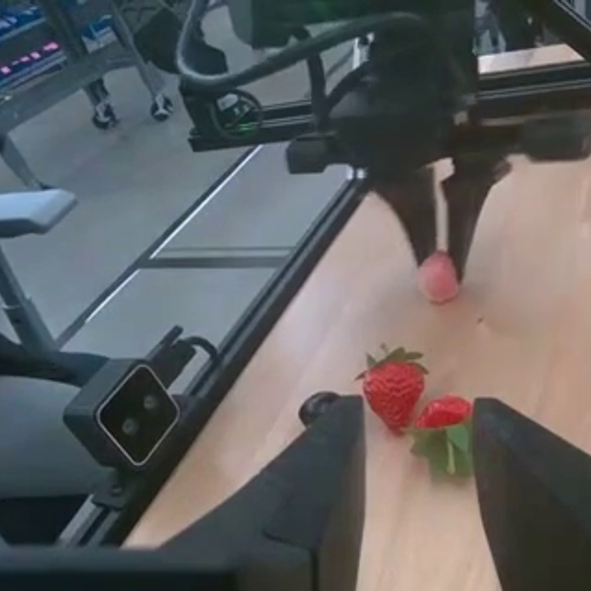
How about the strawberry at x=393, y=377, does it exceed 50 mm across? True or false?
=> false
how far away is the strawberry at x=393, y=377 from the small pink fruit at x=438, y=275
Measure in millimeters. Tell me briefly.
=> I get 95 mm.
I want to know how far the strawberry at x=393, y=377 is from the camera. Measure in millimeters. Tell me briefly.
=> Roughly 304 mm.
